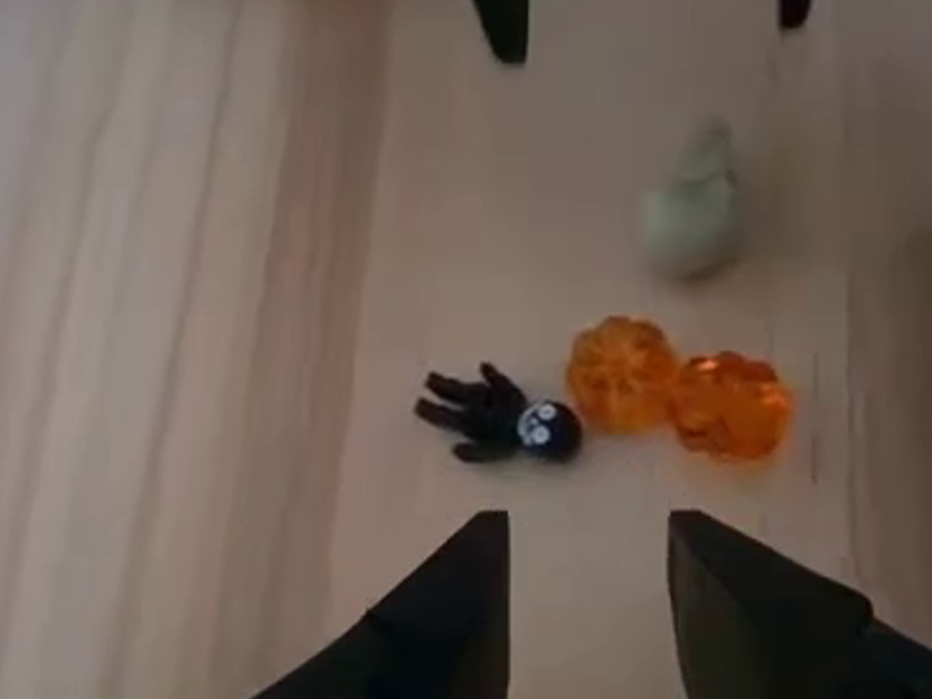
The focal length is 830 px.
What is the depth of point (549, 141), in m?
0.196
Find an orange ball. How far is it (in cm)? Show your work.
Location: (735, 402)
Edges: (673, 391), (789, 422)
Size in pixels = √((789 − 673)² + (422 − 391)²) = 120 px
Real size ≈ 2.2 cm
Distance = focal length × real size ÷ size in pixels = 830 × 2.2 ÷ 120 = 15.2 cm
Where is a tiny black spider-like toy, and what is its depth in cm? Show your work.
Location: (509, 425)
Edges: (417, 413), (572, 413)
Size in pixels = 572 − 417 = 155 px
Real size ≈ 3.3 cm
Distance = focal length × real size ÷ size in pixels = 830 × 3.3 ÷ 155 = 17.7 cm
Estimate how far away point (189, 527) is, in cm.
19.0
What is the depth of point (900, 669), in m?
0.065
